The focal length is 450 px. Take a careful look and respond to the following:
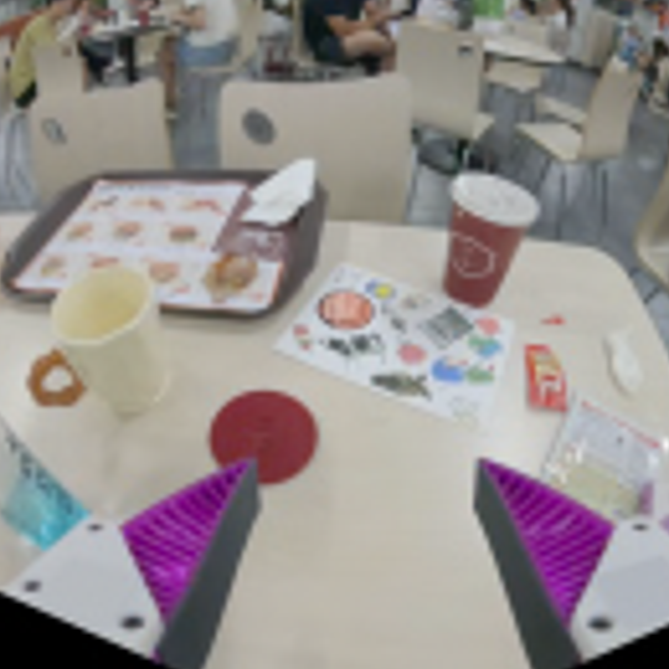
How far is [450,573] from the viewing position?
286mm

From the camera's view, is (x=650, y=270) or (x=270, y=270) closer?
(x=270, y=270)

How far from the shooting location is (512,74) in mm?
2349

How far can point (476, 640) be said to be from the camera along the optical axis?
248mm

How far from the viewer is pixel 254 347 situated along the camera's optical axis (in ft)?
1.41

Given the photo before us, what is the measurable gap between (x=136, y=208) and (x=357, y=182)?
0.40m

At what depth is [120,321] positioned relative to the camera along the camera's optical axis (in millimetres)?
375

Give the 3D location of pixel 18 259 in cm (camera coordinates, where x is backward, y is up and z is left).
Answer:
(-48.7, 8.9, 43.1)

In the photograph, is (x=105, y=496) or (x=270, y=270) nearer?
(x=105, y=496)

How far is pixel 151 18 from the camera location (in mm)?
2200

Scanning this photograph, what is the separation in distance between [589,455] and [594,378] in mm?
101

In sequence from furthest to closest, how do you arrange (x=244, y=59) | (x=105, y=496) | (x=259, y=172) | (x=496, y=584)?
(x=244, y=59) > (x=259, y=172) > (x=105, y=496) > (x=496, y=584)

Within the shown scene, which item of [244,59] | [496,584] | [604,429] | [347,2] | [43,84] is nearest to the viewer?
[496,584]

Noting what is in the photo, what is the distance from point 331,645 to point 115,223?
1.836 feet

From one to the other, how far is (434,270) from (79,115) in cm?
76.8

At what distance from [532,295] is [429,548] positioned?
324 mm

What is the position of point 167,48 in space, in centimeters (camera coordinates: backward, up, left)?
(-239.0, 185.5, 116.6)

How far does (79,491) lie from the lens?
1.034 ft

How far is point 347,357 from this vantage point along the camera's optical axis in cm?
42.4

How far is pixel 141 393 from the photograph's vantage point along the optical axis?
356mm

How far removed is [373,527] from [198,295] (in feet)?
0.96

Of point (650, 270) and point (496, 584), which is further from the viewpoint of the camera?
point (650, 270)

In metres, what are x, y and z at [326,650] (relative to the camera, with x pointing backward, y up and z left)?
(-0.247, -0.215, 0.011)
